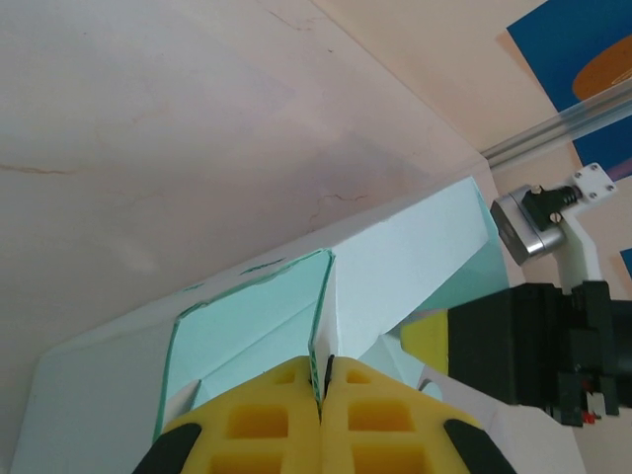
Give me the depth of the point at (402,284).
About 14.5 cm
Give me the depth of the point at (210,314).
About 18.2 cm
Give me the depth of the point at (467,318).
About 20.9 cm
